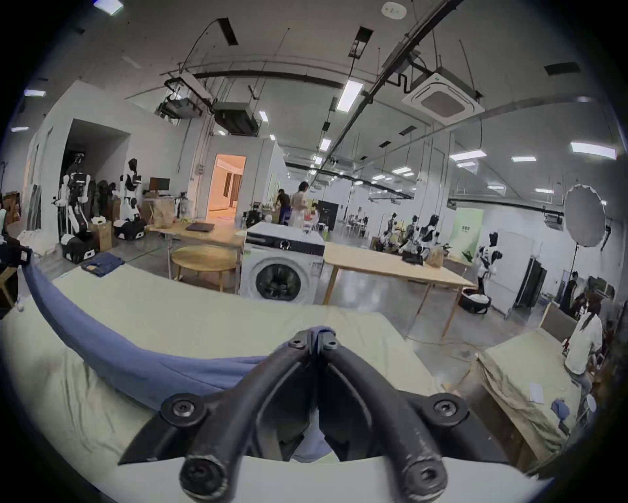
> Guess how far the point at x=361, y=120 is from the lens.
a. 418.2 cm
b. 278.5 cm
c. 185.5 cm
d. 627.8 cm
d.
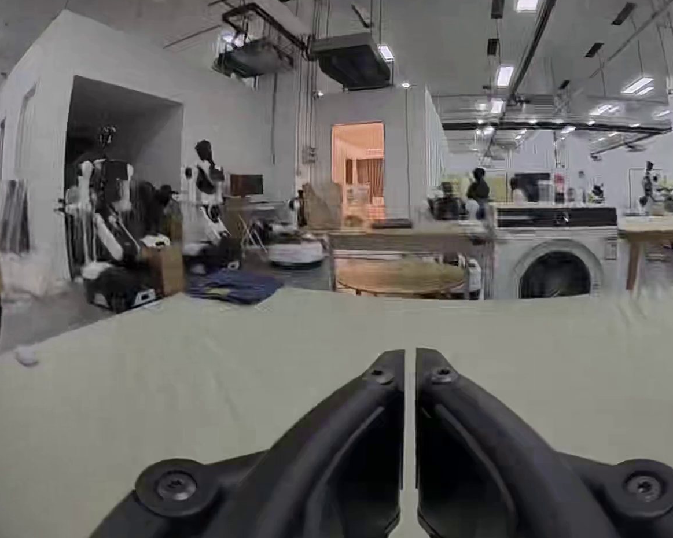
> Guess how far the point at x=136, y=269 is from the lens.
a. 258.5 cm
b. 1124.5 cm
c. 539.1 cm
a.
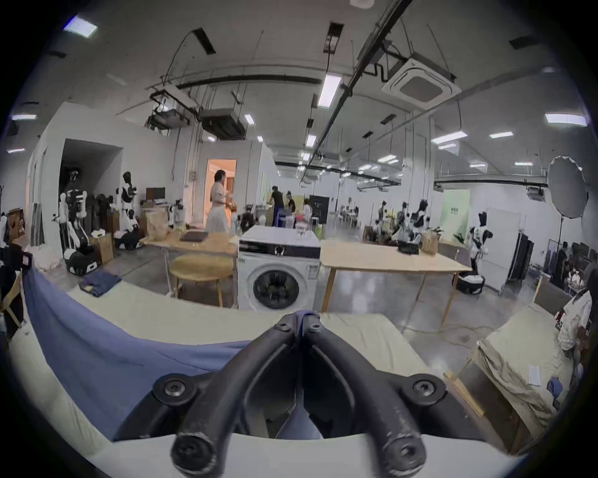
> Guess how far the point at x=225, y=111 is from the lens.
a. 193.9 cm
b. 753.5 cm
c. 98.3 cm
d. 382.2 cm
d.
